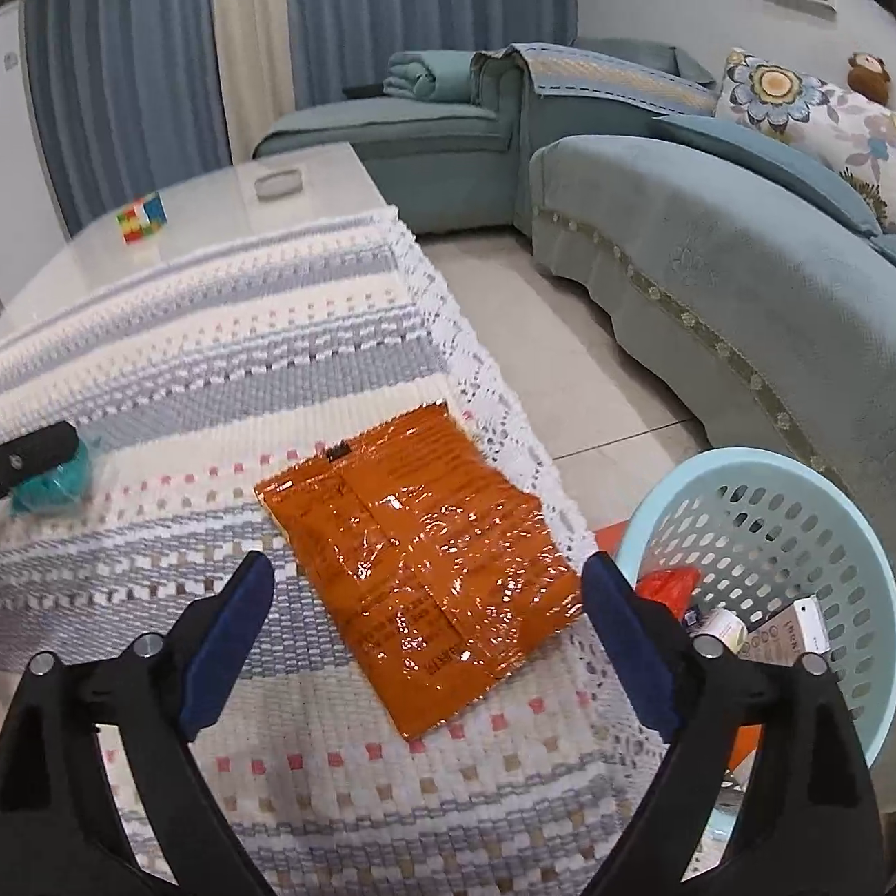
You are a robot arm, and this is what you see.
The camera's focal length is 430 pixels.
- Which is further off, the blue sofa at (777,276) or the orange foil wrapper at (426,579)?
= blue sofa
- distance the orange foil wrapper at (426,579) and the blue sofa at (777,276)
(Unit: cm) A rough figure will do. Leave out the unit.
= 61
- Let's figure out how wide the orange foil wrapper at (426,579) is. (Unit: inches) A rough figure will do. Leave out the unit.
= 3
